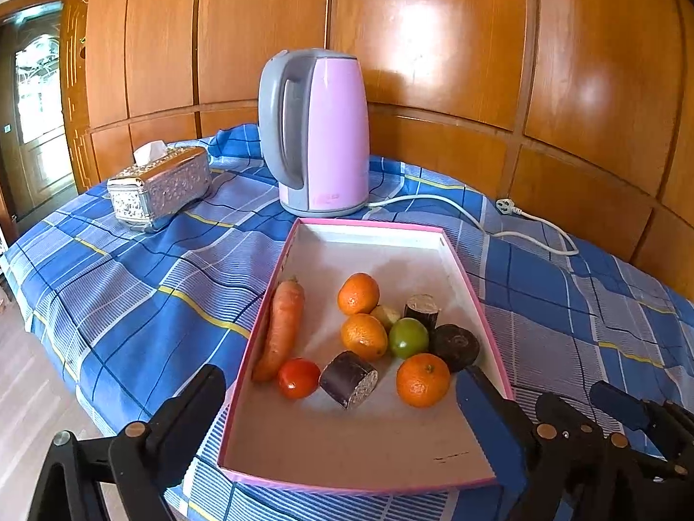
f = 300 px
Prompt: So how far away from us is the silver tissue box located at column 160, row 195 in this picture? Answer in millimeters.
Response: 381 mm

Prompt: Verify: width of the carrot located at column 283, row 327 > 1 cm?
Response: yes

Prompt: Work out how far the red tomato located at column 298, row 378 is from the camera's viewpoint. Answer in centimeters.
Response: 19.0 cm

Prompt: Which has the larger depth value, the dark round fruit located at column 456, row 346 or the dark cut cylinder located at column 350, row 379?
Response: the dark round fruit

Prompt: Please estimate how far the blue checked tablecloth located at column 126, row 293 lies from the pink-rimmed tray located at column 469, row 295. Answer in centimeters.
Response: 37.0 cm

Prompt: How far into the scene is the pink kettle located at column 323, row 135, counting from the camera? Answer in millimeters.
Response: 344 mm

